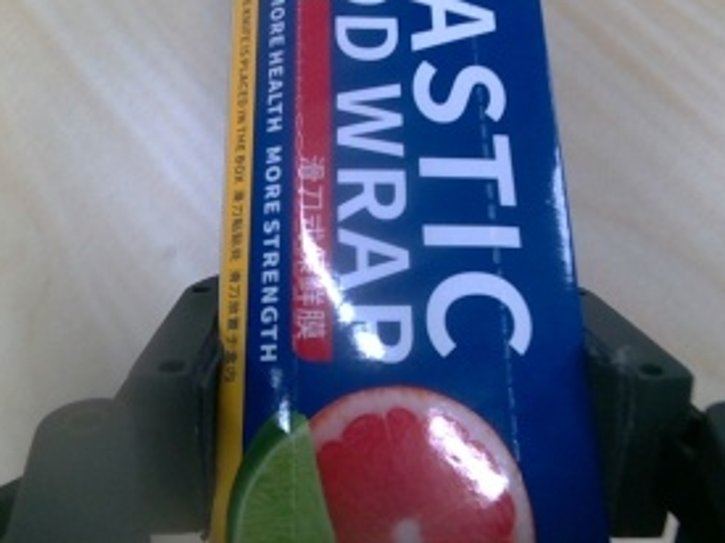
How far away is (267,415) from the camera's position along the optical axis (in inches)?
2.81

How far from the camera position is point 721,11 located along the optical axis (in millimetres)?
159

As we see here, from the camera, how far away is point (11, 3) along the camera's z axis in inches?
6.03

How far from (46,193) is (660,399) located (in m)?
0.137

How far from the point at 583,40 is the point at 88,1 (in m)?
0.134

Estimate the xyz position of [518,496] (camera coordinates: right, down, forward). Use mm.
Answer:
(19, 27, 70)

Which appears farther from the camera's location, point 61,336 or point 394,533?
point 61,336

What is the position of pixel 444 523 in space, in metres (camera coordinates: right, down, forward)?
(0.010, 0.030, 0.067)

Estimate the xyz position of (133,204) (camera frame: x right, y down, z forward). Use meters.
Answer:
(-0.056, -0.017, 0.138)

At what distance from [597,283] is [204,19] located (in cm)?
12.2

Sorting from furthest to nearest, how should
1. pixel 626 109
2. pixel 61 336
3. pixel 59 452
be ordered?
pixel 626 109, pixel 61 336, pixel 59 452

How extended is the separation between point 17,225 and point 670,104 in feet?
0.548

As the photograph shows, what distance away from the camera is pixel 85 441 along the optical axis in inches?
2.39

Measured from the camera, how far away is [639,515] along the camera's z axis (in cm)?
7.4

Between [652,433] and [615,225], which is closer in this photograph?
[652,433]

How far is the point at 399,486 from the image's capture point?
0.068 m

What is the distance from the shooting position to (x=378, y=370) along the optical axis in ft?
0.241

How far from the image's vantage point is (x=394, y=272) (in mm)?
78

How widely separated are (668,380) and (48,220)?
0.439ft

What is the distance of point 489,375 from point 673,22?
0.133m

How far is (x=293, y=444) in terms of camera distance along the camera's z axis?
70mm

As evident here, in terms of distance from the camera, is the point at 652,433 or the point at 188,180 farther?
the point at 188,180

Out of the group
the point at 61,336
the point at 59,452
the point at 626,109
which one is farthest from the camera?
the point at 626,109
